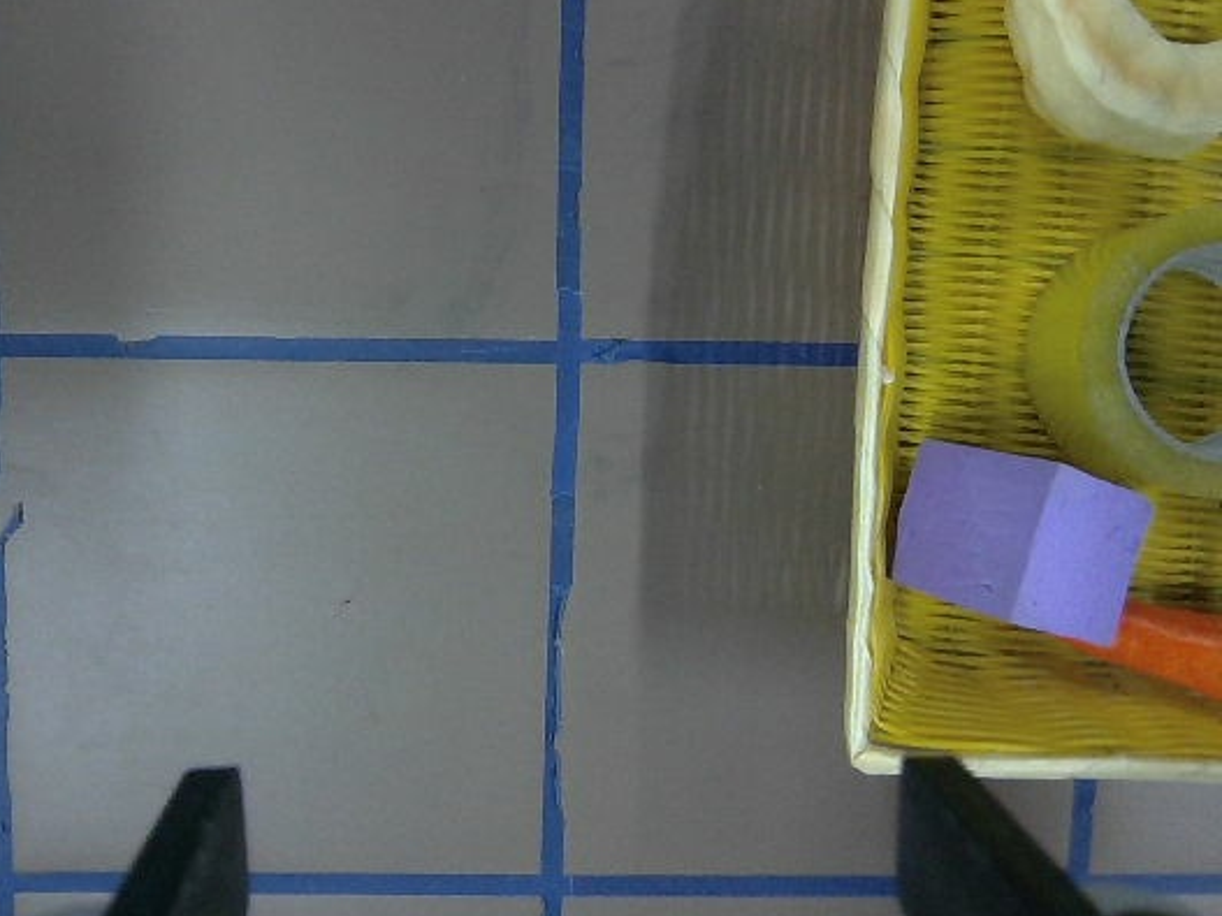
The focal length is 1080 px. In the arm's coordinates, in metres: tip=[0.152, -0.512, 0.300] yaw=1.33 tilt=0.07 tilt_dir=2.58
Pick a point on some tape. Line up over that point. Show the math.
Tape: pixel (1090, 406)
Where the gripper would land: (503, 510)
Gap right in the picture ≈ 0.219 m
Gap up in the picture ≈ 0.042 m
Picture right, in the arm's axes = (cos(yaw), sin(yaw)) = (cos(1.33), sin(1.33)) = (0.238, 0.971)
Picture up, in the arm's axes = (-sin(yaw), cos(yaw)) = (-0.971, 0.238)
Move = gap right · picture right + gap up · picture up = 0.219 · (0.238, 0.971) + 0.042 · (-0.971, 0.238) = (0.011, 0.223) m
New position = tip + move = (0.152, -0.512) + (0.011, 0.223) = (0.163, -0.289) m
Distance to move = √(0.011² + 0.223²) = 0.223 m
Lined up before the move (within 0.02 m)? 0.223 ≥ 0.02, so no
